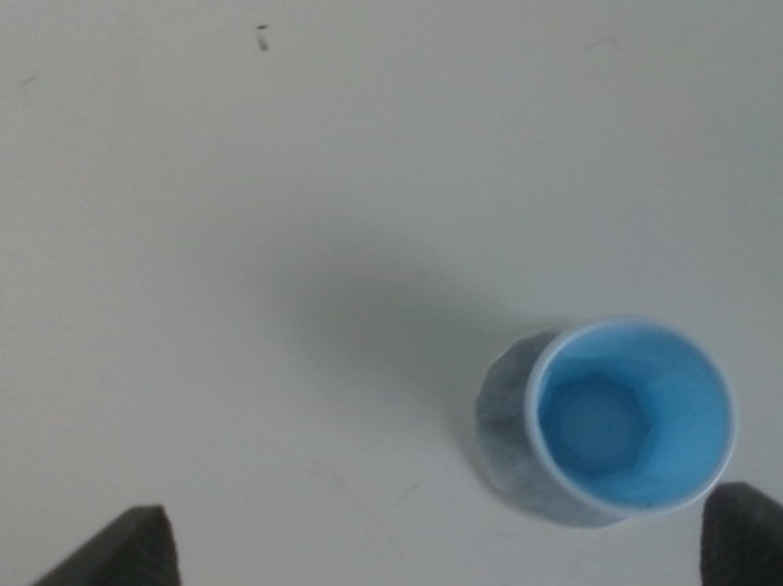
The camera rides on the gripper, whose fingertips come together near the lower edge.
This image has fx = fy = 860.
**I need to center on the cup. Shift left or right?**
Aligning the TCP with the cup requires a shift to the right.

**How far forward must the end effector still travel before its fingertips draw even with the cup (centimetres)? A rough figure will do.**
Looking down the gripper's axis, the fingertips are behind the cup by 23 cm.

